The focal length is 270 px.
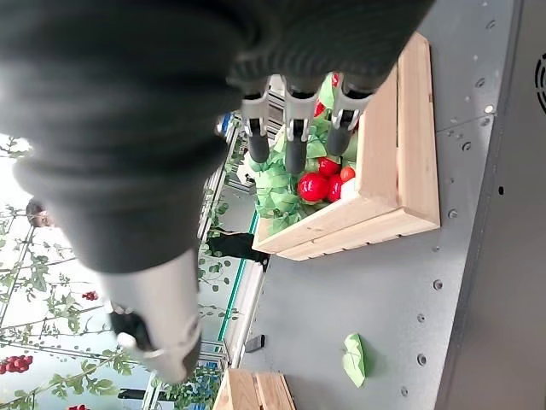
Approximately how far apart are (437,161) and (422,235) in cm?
10.8

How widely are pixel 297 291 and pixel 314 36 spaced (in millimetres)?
727

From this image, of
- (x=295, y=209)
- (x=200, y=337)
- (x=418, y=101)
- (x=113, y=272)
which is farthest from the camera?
(x=295, y=209)

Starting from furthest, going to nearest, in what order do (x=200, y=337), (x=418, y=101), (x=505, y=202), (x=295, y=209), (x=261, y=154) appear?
(x=295, y=209)
(x=418, y=101)
(x=505, y=202)
(x=261, y=154)
(x=200, y=337)

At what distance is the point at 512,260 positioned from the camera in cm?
31.9

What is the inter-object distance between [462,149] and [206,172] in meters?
0.406

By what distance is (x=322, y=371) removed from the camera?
1.679 feet

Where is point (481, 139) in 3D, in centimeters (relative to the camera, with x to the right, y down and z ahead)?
(27.1, -9.6, 32.9)

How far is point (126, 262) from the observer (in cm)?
6.5

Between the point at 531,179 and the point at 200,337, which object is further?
the point at 531,179

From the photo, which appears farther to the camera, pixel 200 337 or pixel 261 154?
pixel 261 154

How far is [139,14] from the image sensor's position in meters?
0.043

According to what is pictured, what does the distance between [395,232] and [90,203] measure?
0.412 metres

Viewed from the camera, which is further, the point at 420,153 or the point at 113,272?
the point at 420,153

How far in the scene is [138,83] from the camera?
4.8 centimetres

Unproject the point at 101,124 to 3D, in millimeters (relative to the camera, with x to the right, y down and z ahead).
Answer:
(-29, -17, 49)

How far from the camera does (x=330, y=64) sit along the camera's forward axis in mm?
78

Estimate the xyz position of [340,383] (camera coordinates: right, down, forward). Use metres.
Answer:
(0.135, 0.276, 0.451)

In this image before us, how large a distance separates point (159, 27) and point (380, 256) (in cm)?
46.4

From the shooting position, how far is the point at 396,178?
1.117 feet

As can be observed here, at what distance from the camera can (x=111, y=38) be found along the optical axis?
4.3 centimetres

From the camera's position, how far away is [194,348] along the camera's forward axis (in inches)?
3.52

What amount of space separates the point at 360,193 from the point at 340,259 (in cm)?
29.1
